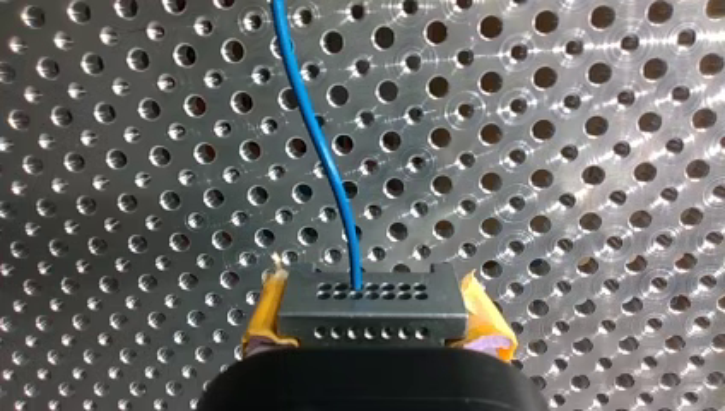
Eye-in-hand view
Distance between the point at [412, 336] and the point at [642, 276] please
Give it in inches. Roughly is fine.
6 in
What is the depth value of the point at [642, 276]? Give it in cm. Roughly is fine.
22 cm
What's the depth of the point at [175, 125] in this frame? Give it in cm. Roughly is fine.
22 cm
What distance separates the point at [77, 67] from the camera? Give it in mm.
214 mm
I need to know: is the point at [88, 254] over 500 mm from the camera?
no
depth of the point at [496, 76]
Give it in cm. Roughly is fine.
20 cm
